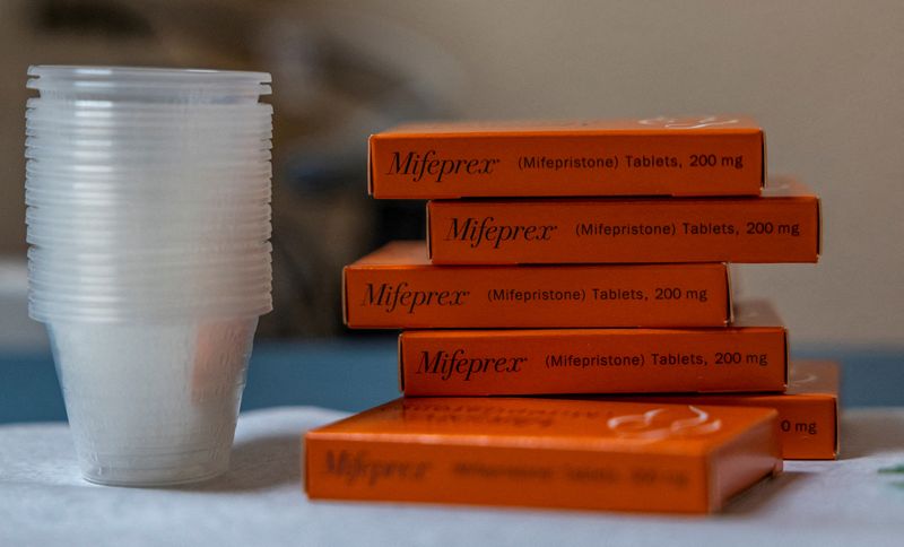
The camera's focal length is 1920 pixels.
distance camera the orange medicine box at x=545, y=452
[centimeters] 43.6 centimeters.
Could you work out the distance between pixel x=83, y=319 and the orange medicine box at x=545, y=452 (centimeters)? 12.0 centimeters.
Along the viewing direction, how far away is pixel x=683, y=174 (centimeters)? 49.7 centimeters.
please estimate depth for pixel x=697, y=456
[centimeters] 42.6 centimeters.
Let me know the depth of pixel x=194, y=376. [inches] 18.9 inches.
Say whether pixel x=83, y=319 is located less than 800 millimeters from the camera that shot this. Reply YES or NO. YES.
